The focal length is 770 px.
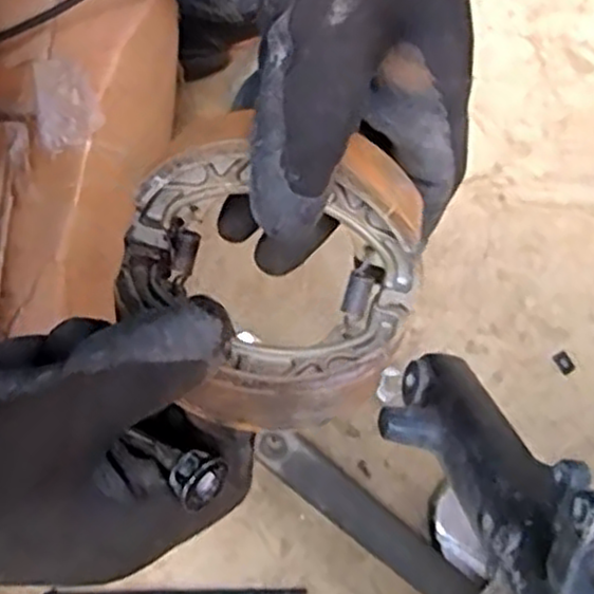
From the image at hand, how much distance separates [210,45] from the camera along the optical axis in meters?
0.60

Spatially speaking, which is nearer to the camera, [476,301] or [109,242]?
[109,242]

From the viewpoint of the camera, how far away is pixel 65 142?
41.1 centimetres

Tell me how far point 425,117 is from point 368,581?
435mm

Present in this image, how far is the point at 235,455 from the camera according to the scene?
9.81 inches

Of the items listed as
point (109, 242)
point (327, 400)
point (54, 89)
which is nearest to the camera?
point (327, 400)

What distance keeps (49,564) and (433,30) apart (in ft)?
0.60

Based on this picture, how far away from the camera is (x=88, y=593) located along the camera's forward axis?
56.4 cm

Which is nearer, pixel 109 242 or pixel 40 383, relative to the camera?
pixel 40 383

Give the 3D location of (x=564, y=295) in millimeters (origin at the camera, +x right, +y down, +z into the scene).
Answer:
(211, -2, 628)

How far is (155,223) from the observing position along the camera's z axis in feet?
0.84

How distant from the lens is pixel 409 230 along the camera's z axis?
0.23 metres

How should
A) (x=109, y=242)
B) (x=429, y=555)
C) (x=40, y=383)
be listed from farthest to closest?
(x=429, y=555) > (x=109, y=242) > (x=40, y=383)

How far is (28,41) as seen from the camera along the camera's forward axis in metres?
0.43

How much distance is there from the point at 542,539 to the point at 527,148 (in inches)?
18.13

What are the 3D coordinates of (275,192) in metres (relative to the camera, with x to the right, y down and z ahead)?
(-0.006, -0.028, 0.207)

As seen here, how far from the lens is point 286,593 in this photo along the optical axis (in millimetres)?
572

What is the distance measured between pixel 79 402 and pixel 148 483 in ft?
0.14

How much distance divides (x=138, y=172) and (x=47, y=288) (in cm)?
11.0

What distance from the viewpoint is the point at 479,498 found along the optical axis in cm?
28.6

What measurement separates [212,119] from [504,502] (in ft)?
1.51

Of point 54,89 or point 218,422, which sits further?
point 54,89

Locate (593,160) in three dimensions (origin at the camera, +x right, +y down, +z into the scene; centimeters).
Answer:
(24.4, -11.4, 64.7)
